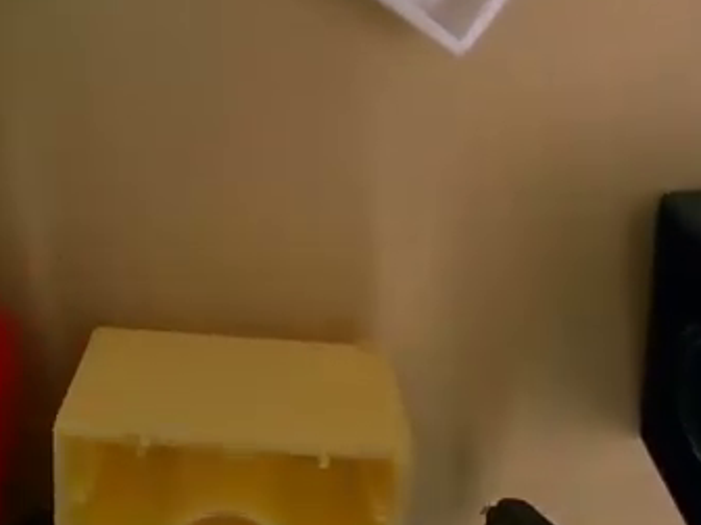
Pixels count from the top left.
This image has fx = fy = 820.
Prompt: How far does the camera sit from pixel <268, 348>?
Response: 87 millimeters

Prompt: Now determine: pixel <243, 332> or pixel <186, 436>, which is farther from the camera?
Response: pixel <243, 332>

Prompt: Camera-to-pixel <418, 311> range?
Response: 94 millimeters

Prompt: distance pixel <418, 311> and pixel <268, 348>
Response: 18 millimeters

